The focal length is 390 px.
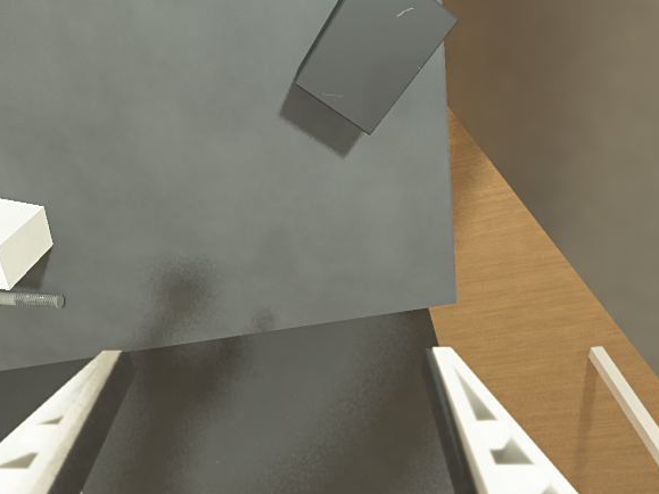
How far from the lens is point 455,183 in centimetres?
104.7

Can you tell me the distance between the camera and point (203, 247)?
0.322 m

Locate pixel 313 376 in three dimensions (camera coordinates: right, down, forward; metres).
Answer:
(-0.030, 0.237, 0.720)

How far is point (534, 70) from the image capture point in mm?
382

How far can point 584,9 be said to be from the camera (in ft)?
0.944

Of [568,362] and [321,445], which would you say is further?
[568,362]

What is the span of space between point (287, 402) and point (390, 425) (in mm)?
184

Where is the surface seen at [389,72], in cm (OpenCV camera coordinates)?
(3.1, -9.1, 20.7)

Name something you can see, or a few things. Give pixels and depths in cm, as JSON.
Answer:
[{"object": "block", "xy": [373, 46], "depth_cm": 19.9}, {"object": "bolt", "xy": [7, 297], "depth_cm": 33.9}]

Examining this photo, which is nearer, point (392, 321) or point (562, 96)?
point (562, 96)

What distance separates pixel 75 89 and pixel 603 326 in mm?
1610

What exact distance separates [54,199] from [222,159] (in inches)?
5.49

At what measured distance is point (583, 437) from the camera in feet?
5.920

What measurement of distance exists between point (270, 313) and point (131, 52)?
234 millimetres

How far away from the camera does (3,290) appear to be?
352 millimetres

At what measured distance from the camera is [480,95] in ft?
1.828

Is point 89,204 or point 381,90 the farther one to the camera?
point 89,204

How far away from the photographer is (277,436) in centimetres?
64.2
